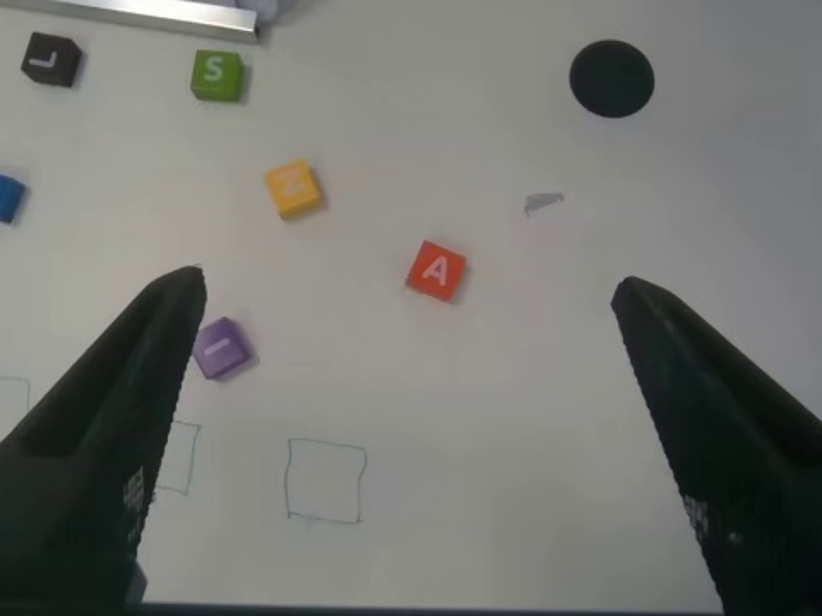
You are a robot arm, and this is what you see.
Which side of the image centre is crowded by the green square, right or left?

Left

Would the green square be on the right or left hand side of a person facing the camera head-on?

Right

